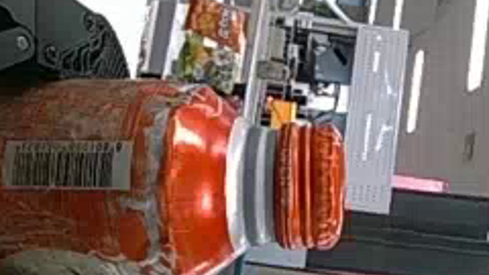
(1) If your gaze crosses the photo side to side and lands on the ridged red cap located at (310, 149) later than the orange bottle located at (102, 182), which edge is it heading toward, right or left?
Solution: right
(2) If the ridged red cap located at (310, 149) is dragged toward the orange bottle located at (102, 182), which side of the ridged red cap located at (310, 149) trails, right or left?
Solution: right
